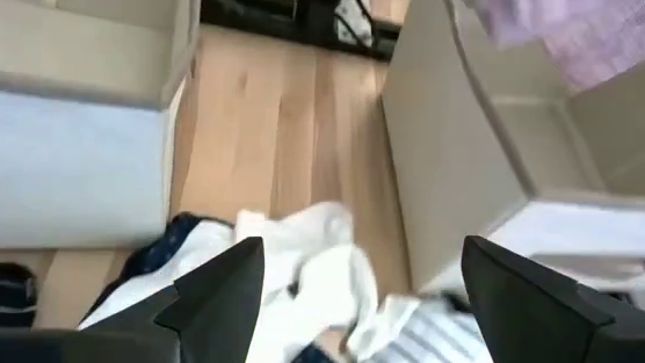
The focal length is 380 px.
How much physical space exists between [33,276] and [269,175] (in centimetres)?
21.9

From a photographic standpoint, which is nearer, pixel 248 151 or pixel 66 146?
pixel 66 146

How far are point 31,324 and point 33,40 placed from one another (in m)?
0.29

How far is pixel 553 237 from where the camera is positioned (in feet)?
0.86

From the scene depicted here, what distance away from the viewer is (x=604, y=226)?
9.73 inches

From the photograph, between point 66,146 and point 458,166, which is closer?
point 66,146

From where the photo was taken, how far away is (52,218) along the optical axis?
0.847ft

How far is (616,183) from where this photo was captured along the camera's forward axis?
0.44 meters

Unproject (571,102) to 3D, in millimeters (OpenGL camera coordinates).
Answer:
(343, 109, -516)

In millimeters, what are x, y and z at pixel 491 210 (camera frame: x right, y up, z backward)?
(110, -19, -245)

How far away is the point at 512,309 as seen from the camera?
79mm

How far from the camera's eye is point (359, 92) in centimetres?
51.1

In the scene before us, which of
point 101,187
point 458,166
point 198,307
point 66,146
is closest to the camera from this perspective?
point 198,307

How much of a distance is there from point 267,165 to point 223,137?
5.8cm

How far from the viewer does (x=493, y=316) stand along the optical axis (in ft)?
0.28

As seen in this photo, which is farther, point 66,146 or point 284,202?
point 284,202

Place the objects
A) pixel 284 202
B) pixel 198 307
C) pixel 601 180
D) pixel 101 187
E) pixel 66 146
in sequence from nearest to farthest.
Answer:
1. pixel 198 307
2. pixel 66 146
3. pixel 101 187
4. pixel 284 202
5. pixel 601 180

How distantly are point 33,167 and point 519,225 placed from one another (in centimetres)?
28.9

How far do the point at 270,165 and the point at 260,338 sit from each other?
7.83 inches

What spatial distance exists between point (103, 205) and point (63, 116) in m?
0.09

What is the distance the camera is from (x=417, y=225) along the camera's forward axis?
0.37 m

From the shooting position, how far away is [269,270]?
0.30 metres

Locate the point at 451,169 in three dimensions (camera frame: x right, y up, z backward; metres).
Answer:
(0.102, 0.009, -0.298)
